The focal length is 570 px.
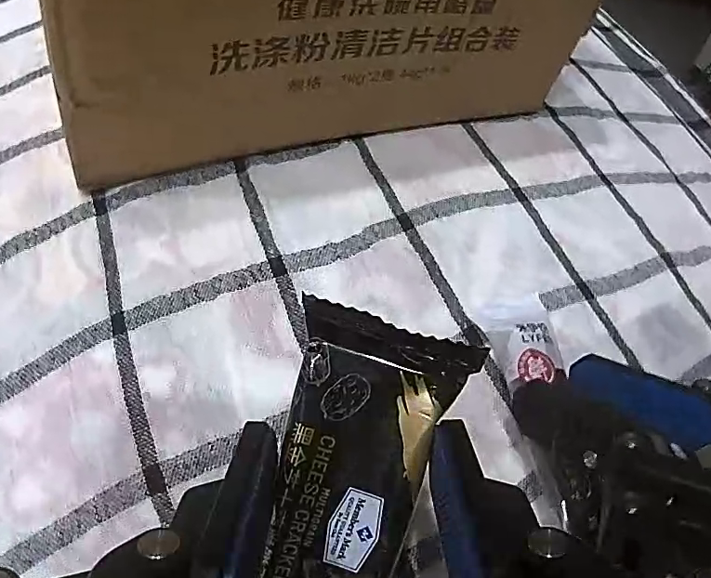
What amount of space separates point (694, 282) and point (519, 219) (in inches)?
3.84

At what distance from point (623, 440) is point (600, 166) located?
18.7cm

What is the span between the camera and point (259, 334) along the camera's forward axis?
0.604ft

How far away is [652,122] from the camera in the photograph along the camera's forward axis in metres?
0.314

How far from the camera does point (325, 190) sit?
224 mm

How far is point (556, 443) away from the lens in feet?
0.495

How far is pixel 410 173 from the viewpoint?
0.240 metres

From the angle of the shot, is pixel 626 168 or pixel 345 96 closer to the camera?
pixel 345 96

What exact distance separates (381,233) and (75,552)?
154 millimetres

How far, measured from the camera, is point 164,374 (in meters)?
0.169

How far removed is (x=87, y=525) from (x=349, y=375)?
0.090 meters

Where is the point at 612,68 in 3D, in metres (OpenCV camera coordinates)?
(0.176, -0.151, 0.343)

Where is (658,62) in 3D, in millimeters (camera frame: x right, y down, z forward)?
(226, -169, 360)

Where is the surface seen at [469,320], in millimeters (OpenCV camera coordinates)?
(41, 11, 203)

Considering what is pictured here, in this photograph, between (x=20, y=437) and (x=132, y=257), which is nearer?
(x=20, y=437)

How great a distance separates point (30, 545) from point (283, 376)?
0.095m

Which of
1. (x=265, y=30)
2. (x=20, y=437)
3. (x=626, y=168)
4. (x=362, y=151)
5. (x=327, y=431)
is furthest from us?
(x=626, y=168)

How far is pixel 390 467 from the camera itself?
4.54 inches

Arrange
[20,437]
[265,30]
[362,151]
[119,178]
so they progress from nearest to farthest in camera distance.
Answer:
[20,437] → [265,30] → [119,178] → [362,151]

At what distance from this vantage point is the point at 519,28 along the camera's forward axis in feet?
0.720

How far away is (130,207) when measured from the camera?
202 millimetres

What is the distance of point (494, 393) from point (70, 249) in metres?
0.157

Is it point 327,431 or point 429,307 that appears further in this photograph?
point 429,307
